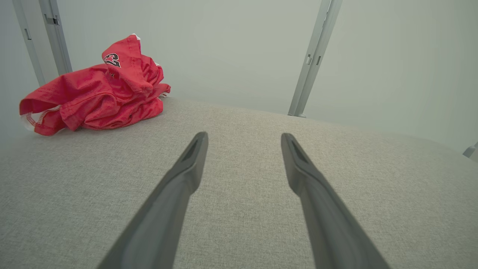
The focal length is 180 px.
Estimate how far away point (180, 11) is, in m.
0.647
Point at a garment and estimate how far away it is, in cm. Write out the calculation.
Position in the image: (100, 97)
Edge pixels: (78, 70), (112, 128)
Span in pixels = √((112 - 78)² + (128 - 70)²) = 67 px
Real span ≈ 10.4 cm
Distance from the camera = focal length × real span / span in pixels = 180 × 10.4 / 67 = 27.9 cm
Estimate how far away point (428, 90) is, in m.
0.755
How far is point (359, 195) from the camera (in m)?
0.268
